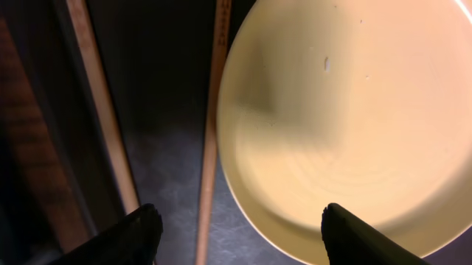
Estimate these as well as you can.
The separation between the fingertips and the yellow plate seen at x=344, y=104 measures 3.5 inches.
